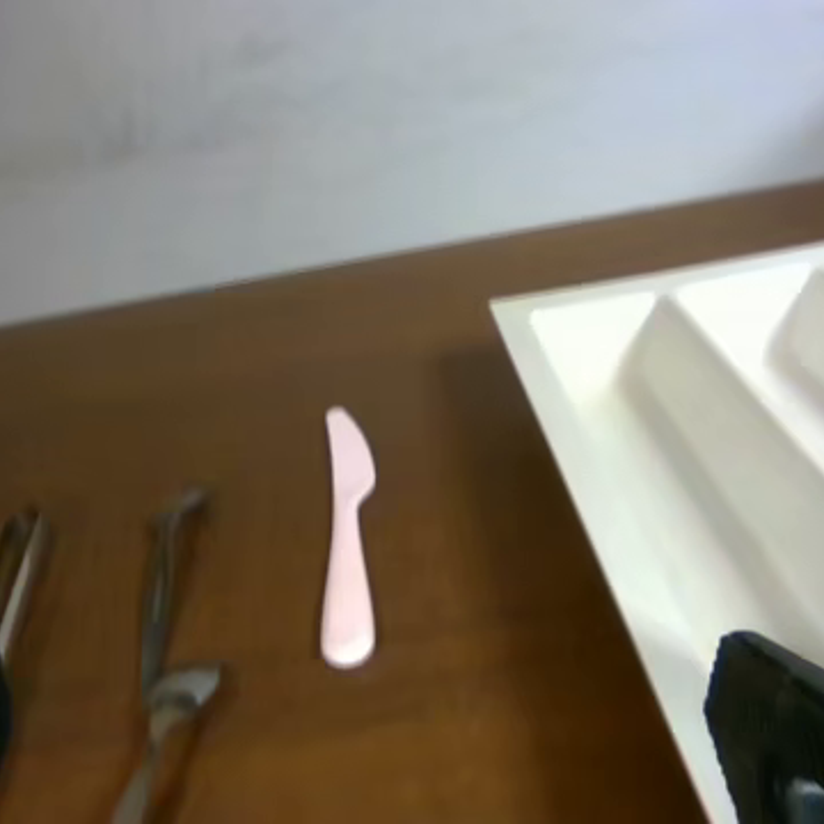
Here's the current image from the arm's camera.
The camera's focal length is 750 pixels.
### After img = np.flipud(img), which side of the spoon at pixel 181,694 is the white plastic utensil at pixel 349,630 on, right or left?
right

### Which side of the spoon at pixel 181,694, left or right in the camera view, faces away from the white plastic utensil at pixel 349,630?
left

